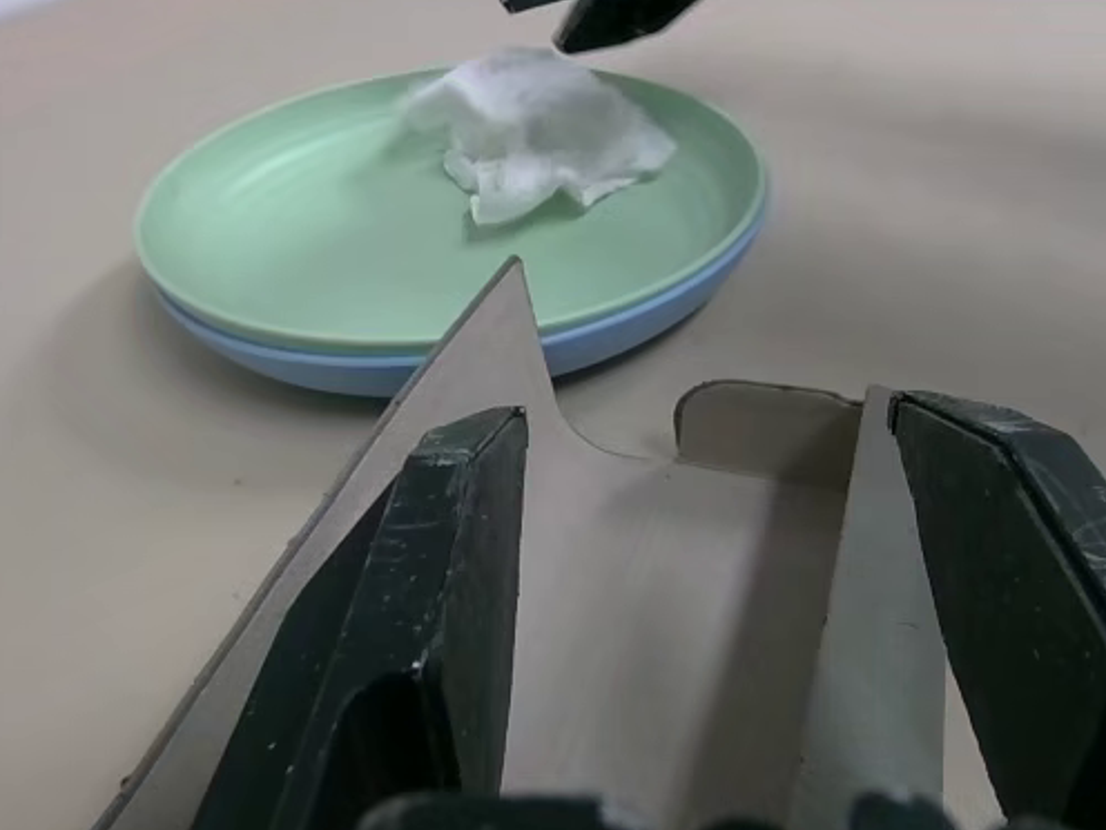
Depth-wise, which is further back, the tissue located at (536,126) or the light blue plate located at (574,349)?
the tissue

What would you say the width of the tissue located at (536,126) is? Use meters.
roughly 0.067 m

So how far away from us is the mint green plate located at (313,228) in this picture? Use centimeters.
roughly 30.0 cm

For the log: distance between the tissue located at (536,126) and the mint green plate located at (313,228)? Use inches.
roughly 3.3 in

